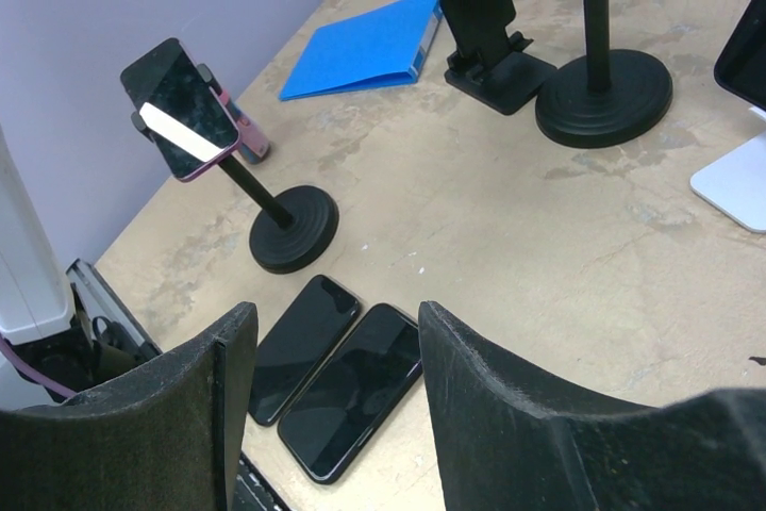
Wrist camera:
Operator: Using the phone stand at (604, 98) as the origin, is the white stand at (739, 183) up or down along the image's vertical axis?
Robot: down
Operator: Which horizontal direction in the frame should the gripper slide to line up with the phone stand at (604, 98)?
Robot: right
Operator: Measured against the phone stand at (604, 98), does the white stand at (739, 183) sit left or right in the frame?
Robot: right
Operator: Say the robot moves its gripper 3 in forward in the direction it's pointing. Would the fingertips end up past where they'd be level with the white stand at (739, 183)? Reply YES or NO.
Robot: NO
